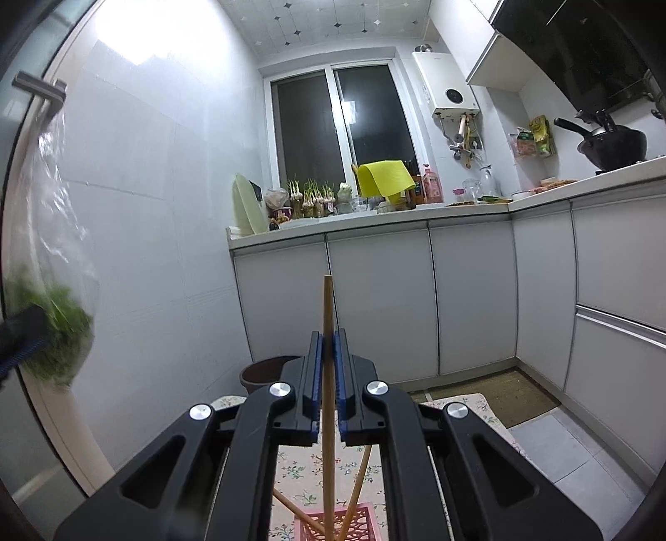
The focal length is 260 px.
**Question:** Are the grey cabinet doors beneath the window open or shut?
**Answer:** Shut

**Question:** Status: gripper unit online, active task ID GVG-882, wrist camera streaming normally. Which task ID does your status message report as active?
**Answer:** GVG-882

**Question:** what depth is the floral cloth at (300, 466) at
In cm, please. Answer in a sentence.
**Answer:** I'd estimate 34.1 cm.

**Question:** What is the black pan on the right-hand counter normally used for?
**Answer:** Cooking food

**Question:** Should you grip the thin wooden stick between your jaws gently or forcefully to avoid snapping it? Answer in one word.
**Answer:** Gently

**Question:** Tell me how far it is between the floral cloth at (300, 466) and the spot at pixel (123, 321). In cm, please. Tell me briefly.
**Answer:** Just about 48.0 cm.

